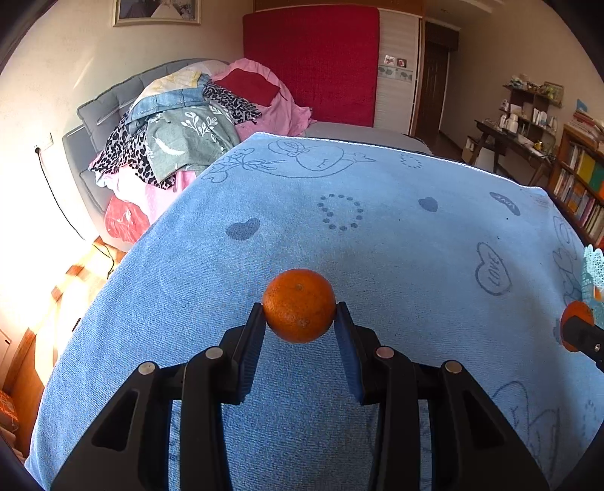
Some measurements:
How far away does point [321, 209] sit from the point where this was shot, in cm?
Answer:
around 25.5 cm
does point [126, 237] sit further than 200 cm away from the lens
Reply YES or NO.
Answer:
NO
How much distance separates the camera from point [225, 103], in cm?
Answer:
around 95.0 cm
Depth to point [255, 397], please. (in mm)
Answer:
around 115 mm
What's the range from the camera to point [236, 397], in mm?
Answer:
around 64 mm
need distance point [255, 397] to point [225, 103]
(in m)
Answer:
around 1.213 m
